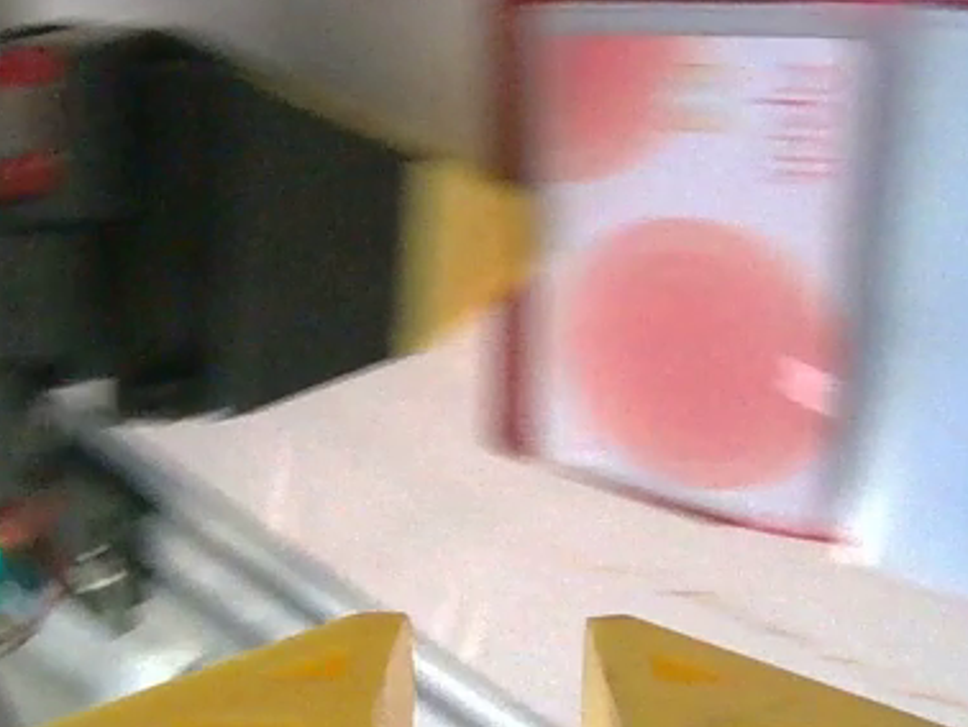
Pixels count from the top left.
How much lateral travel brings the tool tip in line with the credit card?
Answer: 3.6cm right.
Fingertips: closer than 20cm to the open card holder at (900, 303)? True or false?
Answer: True.
